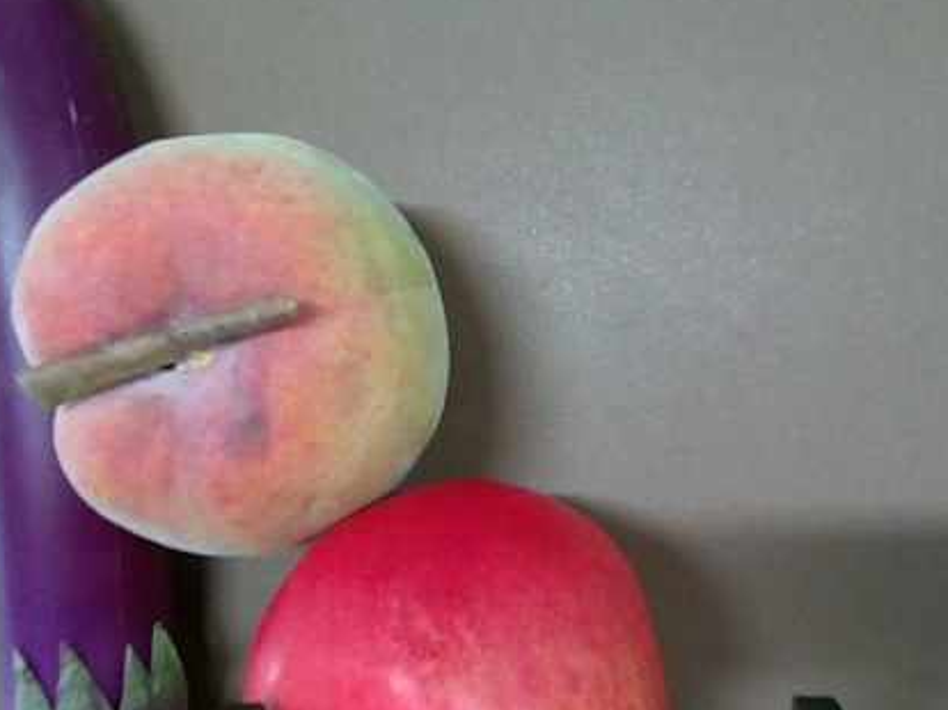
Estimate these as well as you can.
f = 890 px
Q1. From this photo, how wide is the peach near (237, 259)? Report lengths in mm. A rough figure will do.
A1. Around 72 mm

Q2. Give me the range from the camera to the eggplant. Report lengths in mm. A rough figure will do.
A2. Around 191 mm

